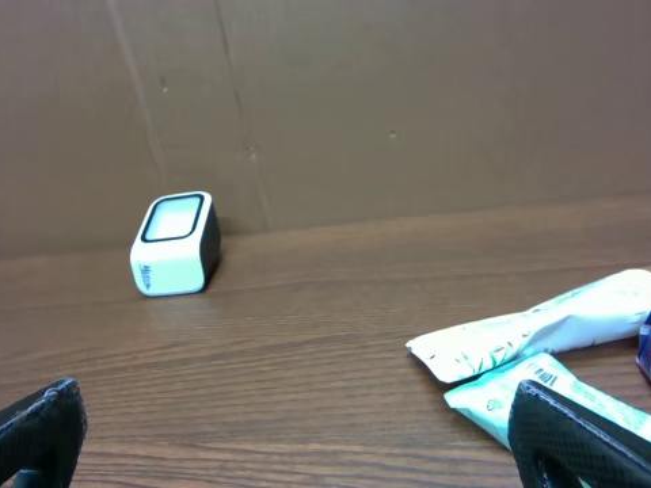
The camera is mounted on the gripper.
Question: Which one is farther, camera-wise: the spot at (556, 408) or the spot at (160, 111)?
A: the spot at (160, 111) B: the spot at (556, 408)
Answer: A

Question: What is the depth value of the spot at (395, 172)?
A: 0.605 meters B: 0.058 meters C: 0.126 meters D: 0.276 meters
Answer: A

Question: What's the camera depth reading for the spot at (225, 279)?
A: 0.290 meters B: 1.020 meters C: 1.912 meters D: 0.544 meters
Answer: D

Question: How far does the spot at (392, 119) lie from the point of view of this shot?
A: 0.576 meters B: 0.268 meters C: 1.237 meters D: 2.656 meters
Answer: A

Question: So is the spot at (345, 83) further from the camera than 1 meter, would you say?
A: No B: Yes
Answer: A

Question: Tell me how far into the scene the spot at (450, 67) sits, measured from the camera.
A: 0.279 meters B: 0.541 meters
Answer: B

